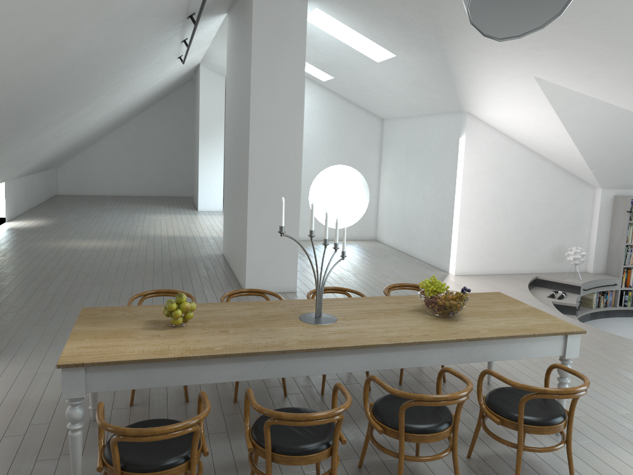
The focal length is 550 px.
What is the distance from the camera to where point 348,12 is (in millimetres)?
6801

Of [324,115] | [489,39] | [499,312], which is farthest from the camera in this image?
[324,115]

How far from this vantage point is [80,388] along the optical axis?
2.92m

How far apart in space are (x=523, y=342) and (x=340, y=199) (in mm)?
15426

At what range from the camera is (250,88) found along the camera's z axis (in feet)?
22.8

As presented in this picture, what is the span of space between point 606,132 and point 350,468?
626 cm

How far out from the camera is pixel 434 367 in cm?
507

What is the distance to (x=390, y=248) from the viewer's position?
1110 centimetres

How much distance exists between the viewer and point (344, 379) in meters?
4.72

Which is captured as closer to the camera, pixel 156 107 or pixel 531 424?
pixel 531 424

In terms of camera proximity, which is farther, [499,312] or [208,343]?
[499,312]

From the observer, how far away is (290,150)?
7.20 meters

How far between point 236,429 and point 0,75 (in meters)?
3.31

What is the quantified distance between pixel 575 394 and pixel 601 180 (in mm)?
7049

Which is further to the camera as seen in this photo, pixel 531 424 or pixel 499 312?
pixel 499 312

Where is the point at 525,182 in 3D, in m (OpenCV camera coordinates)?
(3.44, -0.64, 9.03)

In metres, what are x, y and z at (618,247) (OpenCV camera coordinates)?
(5.13, 0.44, 9.30)

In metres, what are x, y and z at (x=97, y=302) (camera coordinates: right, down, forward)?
(-2.65, 0.98, 6.63)

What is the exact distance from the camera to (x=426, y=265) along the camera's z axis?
31.6 feet

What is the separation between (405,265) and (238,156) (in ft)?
11.6

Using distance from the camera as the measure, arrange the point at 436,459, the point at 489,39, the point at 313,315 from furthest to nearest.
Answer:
the point at 489,39
the point at 313,315
the point at 436,459

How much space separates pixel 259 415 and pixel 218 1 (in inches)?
228

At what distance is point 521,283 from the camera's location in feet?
28.0
